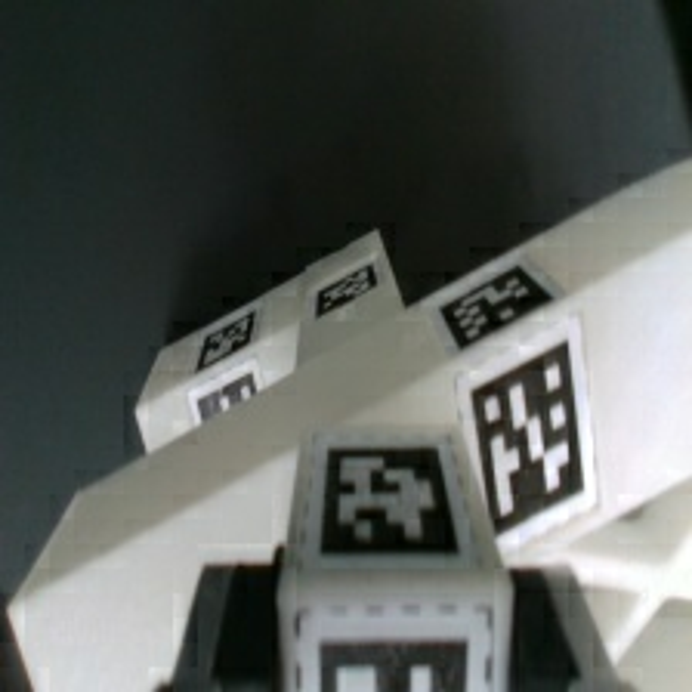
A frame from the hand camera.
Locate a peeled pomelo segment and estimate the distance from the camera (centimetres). Peeled pomelo segment not found
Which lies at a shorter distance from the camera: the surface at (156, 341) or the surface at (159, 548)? The surface at (159, 548)
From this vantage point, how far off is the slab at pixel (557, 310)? Around 9.9 cm
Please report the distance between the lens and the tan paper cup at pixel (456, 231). Not visible
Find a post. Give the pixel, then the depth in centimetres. (387, 542), 6.8 cm
